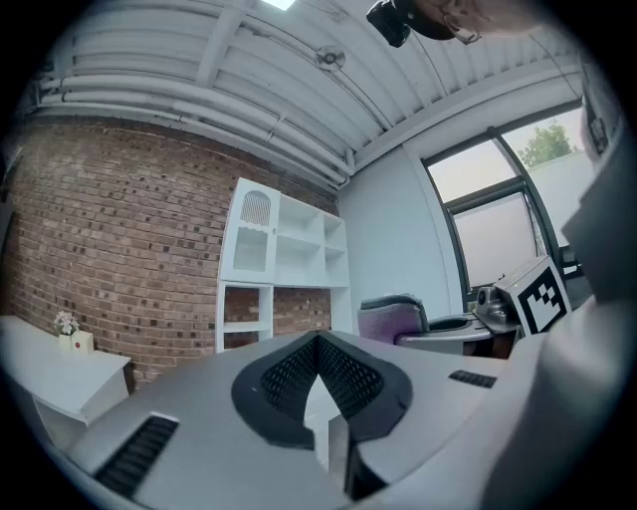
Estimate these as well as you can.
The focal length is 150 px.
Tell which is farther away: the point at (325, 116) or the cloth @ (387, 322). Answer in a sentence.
The point at (325, 116) is further away.

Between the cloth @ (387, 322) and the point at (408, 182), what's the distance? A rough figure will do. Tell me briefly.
About 64 inches apart.

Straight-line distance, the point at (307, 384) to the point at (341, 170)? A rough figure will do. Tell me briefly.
Just about 77 inches.

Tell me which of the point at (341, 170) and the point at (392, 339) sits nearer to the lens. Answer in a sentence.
I'd say the point at (392, 339).

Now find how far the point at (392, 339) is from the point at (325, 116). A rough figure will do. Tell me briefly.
Around 75 inches.

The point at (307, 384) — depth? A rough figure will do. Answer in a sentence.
I'd say 3 inches.

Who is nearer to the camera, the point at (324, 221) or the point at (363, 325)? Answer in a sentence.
Pretty sure it's the point at (363, 325).

